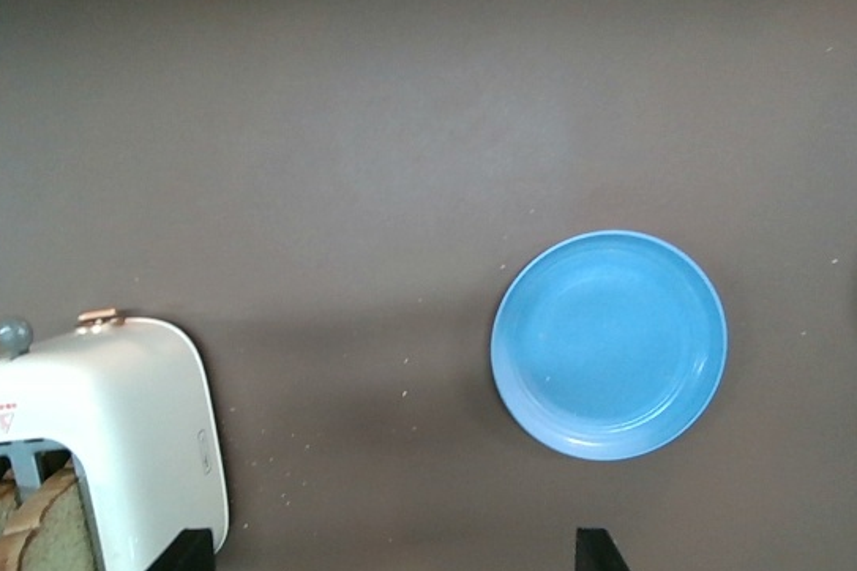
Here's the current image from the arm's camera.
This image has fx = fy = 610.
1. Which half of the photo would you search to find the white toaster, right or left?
left
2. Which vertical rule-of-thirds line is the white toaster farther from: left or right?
right
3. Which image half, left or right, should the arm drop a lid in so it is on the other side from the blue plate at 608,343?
left
